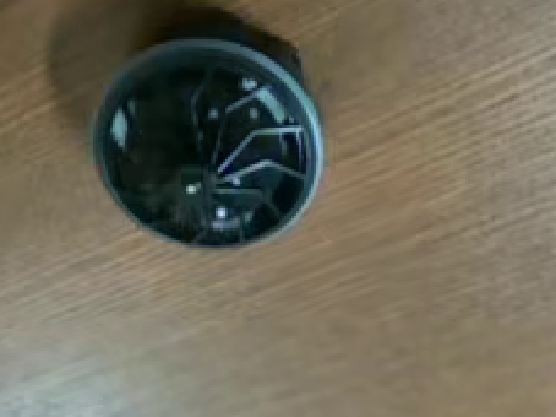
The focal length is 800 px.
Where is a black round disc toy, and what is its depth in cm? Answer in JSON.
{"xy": [206, 136], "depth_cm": 17.4}
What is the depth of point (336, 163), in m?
0.202
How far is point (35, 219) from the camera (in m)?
0.220
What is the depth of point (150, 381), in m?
0.240
